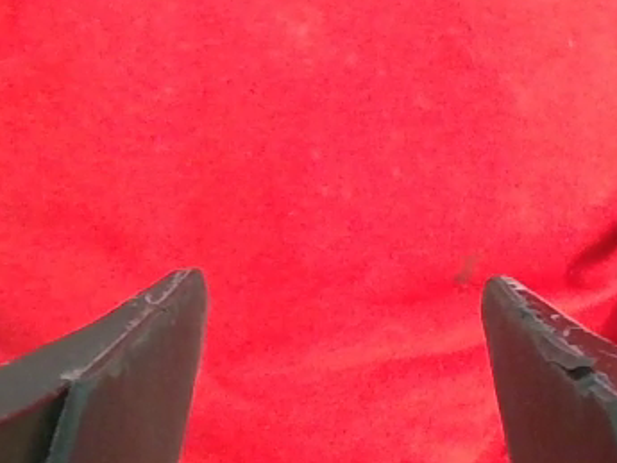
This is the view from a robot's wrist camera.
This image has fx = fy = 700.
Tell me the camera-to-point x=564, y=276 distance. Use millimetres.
approx. 279 mm
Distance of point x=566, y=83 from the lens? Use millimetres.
approx. 283 mm
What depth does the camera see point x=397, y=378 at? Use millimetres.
approx. 267 mm
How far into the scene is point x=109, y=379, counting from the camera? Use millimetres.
approx. 96 mm
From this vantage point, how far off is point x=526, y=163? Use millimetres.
approx. 279 mm
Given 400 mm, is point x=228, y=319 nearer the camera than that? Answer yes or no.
yes
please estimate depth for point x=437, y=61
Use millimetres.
approx. 271 mm
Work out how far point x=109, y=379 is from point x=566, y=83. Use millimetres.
approx. 244 mm
